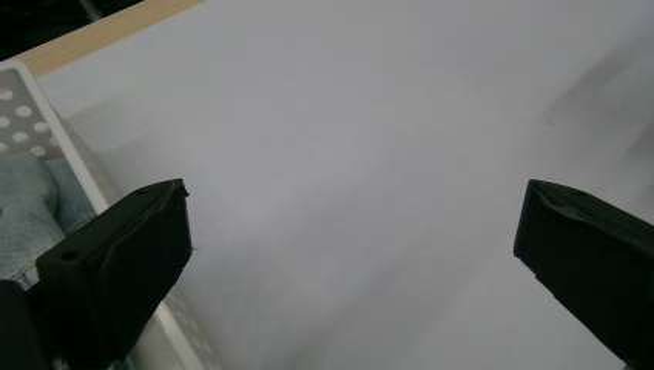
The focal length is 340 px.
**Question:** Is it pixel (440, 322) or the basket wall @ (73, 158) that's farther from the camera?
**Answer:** I think pixel (440, 322).

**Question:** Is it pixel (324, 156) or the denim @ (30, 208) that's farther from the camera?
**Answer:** I think pixel (324, 156).

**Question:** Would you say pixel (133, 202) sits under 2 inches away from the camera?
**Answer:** no

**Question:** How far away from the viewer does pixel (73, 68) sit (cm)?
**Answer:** Close to 34.9 centimeters.

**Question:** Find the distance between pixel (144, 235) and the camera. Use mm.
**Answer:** Around 71 millimeters.

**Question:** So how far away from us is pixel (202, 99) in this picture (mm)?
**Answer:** Roughly 314 millimeters from the viewpoint.

